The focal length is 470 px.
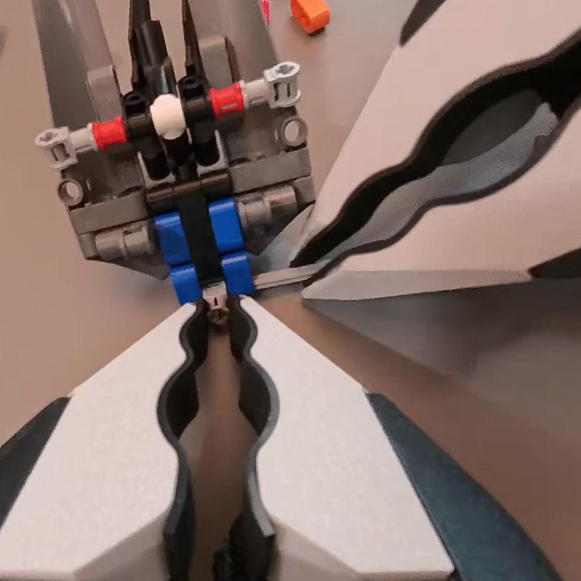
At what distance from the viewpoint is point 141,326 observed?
0.150 m

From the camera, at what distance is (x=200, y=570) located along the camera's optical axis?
0.413 feet

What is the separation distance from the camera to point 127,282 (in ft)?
0.509

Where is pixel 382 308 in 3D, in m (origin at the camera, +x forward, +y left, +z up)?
(0.160, -0.027, -0.008)

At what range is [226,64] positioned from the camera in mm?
135

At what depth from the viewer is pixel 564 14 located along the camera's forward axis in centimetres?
10.4

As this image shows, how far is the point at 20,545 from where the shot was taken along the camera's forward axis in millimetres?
57

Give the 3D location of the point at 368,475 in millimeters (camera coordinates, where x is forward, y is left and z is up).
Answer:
(76, -12, -31)

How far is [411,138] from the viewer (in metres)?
0.122

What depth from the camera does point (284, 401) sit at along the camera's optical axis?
9.1 cm

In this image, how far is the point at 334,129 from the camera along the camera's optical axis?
0.182 m
